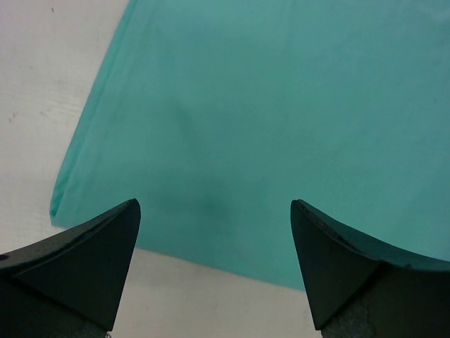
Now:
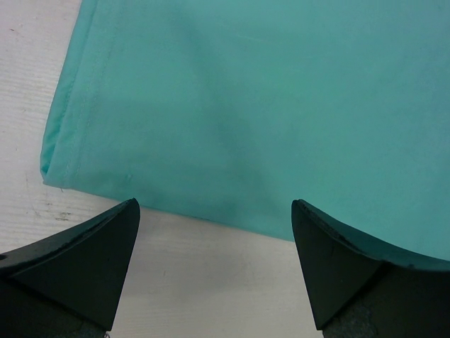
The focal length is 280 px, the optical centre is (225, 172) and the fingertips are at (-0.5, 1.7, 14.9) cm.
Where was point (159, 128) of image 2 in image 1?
[150, 184]
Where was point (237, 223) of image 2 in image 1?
[214, 264]
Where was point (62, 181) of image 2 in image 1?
[67, 223]
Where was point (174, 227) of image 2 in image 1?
[158, 270]
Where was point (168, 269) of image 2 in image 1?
[151, 305]
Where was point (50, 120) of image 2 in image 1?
[61, 173]
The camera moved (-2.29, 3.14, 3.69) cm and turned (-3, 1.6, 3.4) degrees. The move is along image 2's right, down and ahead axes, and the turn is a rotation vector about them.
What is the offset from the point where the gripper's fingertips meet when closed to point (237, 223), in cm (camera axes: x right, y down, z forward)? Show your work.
In image 1: (214, 264)
Lens distortion: small
Corrected for the turn = (214, 264) rotated by (3, -1.6, -3.4) degrees = (211, 249)
Parallax in x = 211 - 237 = -26 px
Pixels from centre = 211 - 225 = -14 px
Depth = (focal length × move right - pixels from centre × move ahead) / parallax = (280 × (-2.29) - (-14) × 3.69) / (-26) = (-641.2 - (-51.66)) / (-26) = -589.54 / (-26) = 22.7 cm
Right of the camera = (x - centre x) × depth / focal length = (237 - 225) × 22.7 / 280 = 1.0 cm
Down from the camera = (y - centre y) × depth / focal length = (223 - 172) × 22.7 / 280 = 4.1 cm
Offset = (right, down, depth) - fingertips = (1.0, 4.1, 22.7) - (-0.5, 1.7, 14.9) = (1.5, 2.4, 7.8) cm
Would the fingertips close on that exact spot? no
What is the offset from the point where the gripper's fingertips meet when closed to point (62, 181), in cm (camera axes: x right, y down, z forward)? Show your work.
In image 1: (67, 223)
Lens distortion: small
Corrected for the turn = (67, 223) rotated by (3, -1.6, -3.4) degrees = (61, 218)
Parallax in y = 218 - 181 = 37 px
Pixels from centre = 218 - 172 = 46 px
Depth = (focal length × move down - pixels from centre × move ahead) / parallax = (280 × 3.14 - 46 × 3.69) / 37 = (879.2 - 169.74) / 37 = 709.46 / 37 = 19.2 cm
Right of the camera = (x - centre x) × depth / focal length = (62 - 225) × 19.2 / 280 = -11.2 cm
Down from the camera = (y - centre y) × depth / focal length = (181 - 172) × 19.2 / 280 = 0.6 cm
Offset = (right, down, depth) - fingertips = (-11.2, 0.6, 19.2) - (-0.5, 1.7, 14.9) = (-10.7, -1.1, 4.3) cm
Would the fingertips close on that exact spot? no
